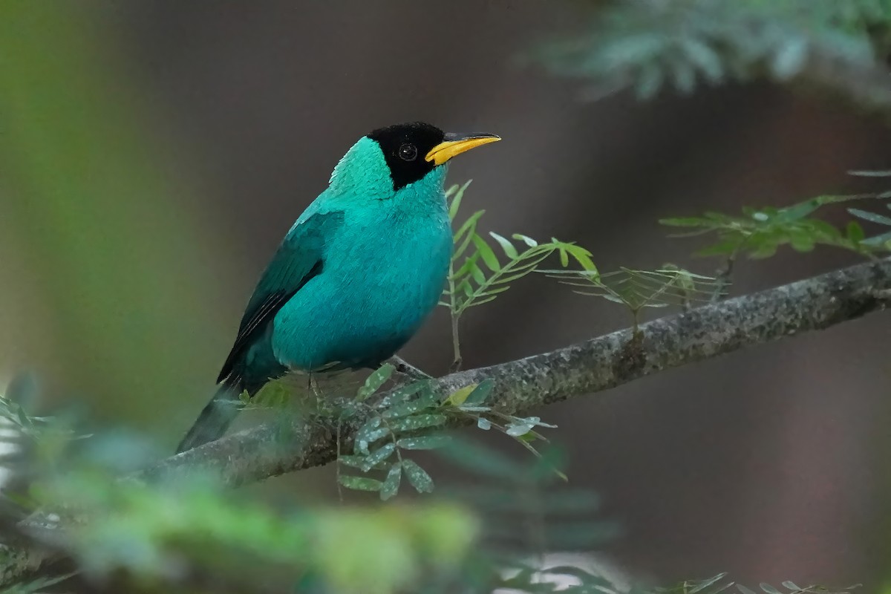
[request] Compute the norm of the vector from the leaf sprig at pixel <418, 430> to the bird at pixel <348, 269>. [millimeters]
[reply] About 70 mm.
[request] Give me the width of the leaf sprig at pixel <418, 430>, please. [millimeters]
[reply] About 31 mm.
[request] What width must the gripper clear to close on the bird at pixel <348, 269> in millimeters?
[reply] About 47 mm.
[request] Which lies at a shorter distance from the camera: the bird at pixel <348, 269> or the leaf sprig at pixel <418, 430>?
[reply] The leaf sprig.
